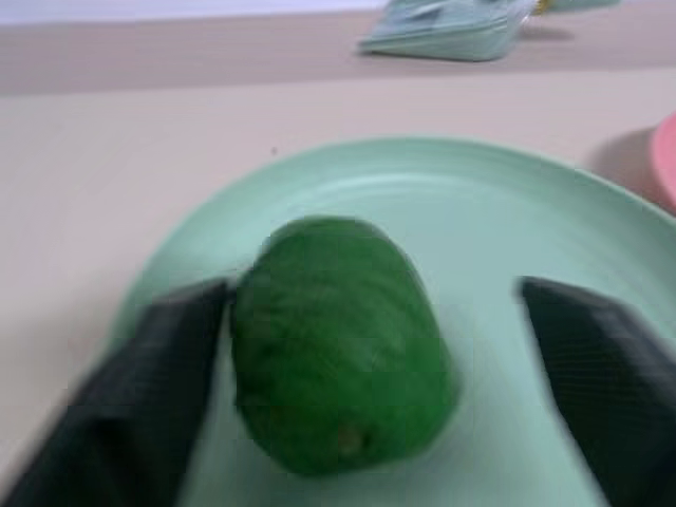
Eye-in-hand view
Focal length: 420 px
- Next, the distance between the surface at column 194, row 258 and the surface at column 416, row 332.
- 100 millimeters
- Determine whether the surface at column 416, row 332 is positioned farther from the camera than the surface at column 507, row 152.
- no
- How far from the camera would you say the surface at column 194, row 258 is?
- 158 millimeters
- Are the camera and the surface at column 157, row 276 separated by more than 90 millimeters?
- yes
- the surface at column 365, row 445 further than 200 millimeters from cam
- no
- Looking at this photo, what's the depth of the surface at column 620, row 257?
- 153 millimeters
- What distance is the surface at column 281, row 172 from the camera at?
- 185 millimeters
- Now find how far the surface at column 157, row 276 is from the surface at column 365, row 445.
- 101 millimeters
